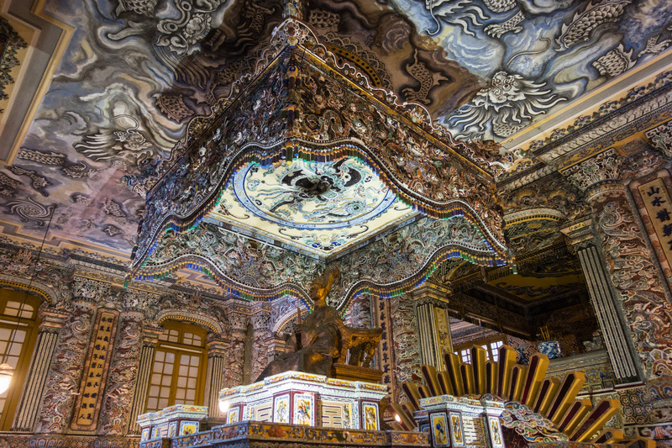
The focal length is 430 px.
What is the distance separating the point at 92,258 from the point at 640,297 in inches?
378

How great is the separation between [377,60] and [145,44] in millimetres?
2463

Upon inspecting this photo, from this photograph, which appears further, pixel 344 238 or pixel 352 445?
pixel 344 238

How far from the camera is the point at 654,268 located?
486 cm

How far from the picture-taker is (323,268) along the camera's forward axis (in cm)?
641

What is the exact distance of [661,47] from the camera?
15.6ft

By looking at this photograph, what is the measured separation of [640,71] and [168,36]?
528cm

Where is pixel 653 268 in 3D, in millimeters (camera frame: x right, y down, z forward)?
(3566, 501, 4867)

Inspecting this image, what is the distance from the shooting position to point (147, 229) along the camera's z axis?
5270 millimetres

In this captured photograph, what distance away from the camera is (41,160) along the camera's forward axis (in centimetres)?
636

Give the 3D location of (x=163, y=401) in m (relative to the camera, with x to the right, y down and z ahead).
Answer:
(-3.83, 3.94, 9.61)

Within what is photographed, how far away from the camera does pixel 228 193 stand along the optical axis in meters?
4.95

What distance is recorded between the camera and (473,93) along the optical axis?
208 inches

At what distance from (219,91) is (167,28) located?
95 centimetres

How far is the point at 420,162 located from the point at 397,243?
1662 mm

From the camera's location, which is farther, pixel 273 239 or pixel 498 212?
pixel 273 239

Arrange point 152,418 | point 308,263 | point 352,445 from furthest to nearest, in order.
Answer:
point 308,263 → point 152,418 → point 352,445

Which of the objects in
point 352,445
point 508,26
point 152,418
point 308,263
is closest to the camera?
point 352,445

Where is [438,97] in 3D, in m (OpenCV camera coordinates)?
(1.25, -1.55, 5.32)

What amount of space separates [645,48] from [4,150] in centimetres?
819

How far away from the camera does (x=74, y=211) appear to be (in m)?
7.77

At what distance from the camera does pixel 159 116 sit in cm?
550

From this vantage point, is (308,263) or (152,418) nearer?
(152,418)
